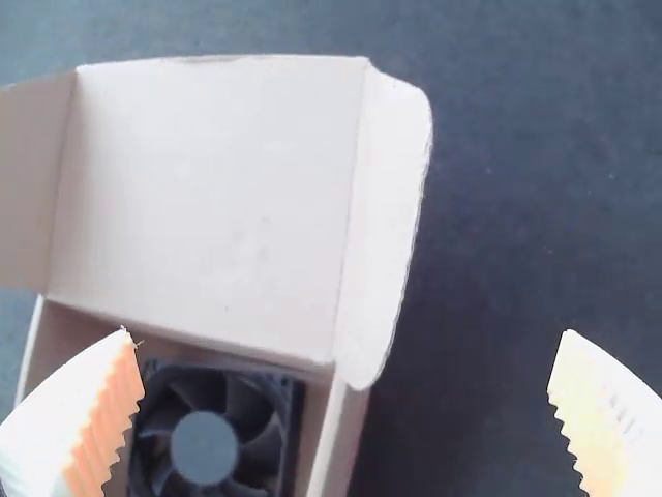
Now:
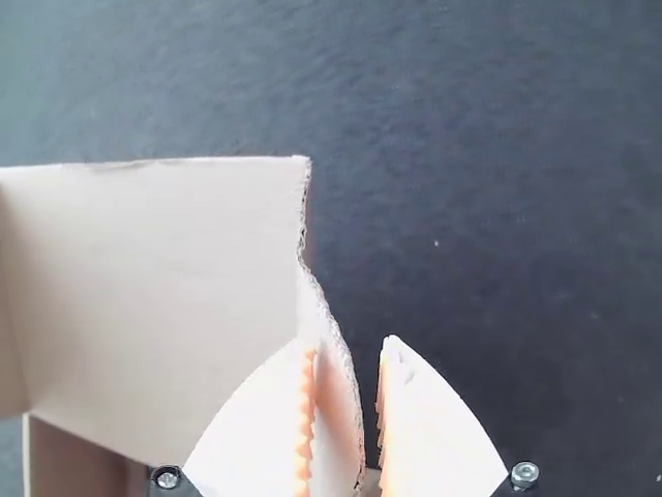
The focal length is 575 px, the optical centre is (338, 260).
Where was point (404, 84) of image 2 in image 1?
[397, 68]
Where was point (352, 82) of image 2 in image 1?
hidden
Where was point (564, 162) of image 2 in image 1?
[525, 133]
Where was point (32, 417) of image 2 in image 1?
[46, 300]
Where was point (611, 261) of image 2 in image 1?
[564, 209]
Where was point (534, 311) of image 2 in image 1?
[499, 243]
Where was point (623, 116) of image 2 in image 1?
[574, 103]
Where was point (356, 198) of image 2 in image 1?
hidden
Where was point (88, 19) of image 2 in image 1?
out of view
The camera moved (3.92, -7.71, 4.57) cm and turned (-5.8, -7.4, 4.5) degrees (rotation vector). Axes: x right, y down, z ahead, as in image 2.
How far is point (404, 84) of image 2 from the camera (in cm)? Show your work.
In image 1: (397, 68)
Lens distortion: too large to triangulate
Depth ~ 31.1 cm
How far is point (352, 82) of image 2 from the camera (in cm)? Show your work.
In image 1: hidden, so can't triangulate
Depth ~ 32.3 cm
